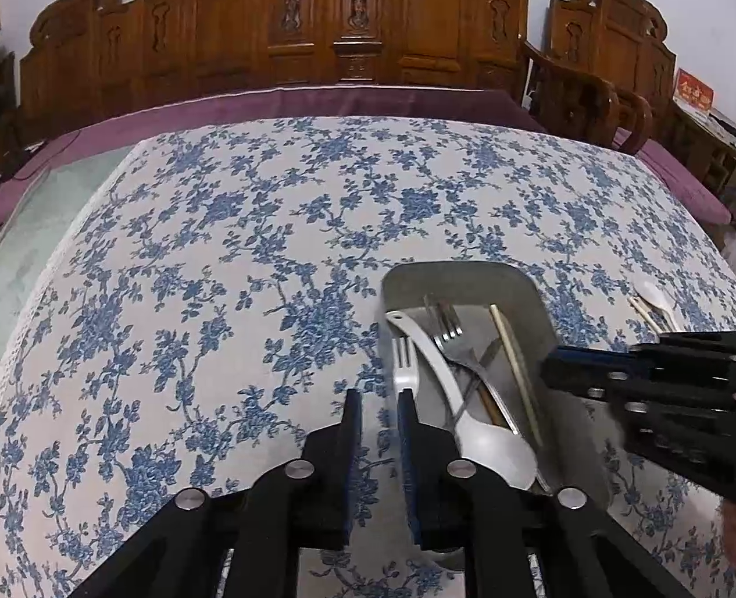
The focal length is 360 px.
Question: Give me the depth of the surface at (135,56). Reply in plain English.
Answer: Estimated at 873 millimetres.

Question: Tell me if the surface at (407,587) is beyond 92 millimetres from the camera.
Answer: yes

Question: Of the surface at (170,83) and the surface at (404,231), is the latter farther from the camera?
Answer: no

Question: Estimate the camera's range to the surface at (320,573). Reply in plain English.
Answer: Approximately 171 millimetres.

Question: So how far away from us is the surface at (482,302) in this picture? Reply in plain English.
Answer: Somewhere near 300 millimetres.

